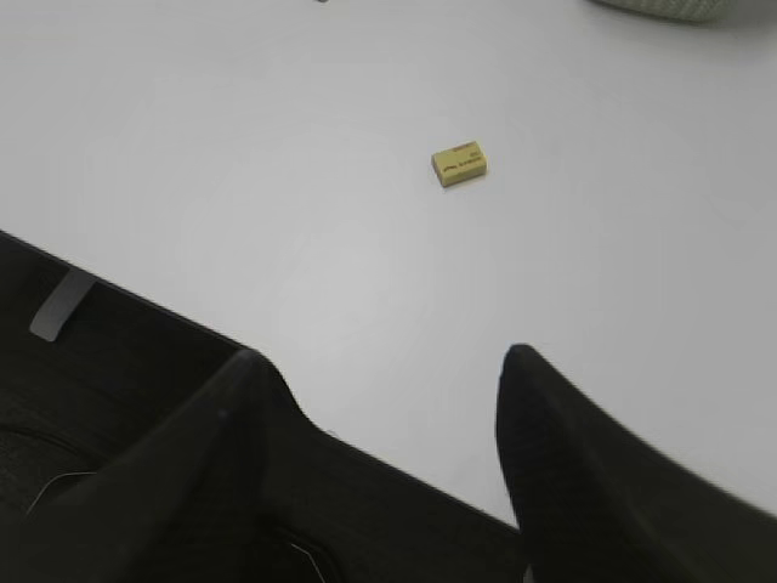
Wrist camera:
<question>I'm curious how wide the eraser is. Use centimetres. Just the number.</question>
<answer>2.3</answer>
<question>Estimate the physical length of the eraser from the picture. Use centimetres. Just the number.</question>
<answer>3.3</answer>
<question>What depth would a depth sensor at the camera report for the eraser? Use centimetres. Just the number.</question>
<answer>38.9</answer>
